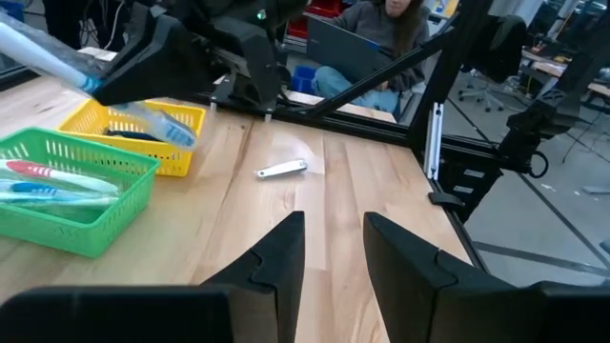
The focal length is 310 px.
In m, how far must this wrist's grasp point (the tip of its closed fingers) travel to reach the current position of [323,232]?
0.284

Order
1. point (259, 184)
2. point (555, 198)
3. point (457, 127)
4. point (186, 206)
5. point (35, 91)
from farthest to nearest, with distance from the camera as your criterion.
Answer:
point (457, 127)
point (555, 198)
point (35, 91)
point (259, 184)
point (186, 206)

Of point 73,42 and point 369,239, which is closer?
point 369,239

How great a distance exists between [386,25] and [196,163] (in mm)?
1667

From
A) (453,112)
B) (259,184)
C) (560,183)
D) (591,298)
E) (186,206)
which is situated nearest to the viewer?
(591,298)

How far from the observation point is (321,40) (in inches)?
62.36

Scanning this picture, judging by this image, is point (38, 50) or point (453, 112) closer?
point (38, 50)

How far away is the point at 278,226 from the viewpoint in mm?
93

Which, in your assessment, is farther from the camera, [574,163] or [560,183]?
[574,163]

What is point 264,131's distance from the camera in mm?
573

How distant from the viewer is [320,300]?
307 millimetres

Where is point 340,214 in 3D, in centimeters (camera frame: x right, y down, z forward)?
(4.5, 5.6, 42.4)

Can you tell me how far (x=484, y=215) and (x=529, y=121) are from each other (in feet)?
5.308

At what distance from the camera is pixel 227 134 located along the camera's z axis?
53.2cm

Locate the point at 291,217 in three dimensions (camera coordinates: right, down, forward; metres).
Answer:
(-0.005, 0.014, 0.100)

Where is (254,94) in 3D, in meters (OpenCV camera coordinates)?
(-0.039, -0.058, 0.227)

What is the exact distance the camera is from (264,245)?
0.078 metres

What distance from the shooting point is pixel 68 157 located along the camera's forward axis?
347mm

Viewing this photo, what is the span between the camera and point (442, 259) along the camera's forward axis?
6.9 centimetres

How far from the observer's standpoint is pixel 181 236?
0.333 m

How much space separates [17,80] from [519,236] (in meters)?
2.355

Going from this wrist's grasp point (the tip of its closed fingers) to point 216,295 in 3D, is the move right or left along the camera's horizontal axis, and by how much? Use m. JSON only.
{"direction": "left", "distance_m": 0.020}

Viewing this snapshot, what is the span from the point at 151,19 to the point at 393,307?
25.2cm

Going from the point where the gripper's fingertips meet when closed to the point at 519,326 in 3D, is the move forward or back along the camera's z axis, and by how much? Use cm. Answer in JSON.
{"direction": "back", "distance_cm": 7.1}

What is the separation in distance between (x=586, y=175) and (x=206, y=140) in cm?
382.7

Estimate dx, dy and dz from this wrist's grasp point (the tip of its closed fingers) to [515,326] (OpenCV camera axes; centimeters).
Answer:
(1.6, 0.0, -7.1)

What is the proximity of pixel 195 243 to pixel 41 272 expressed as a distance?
0.130m
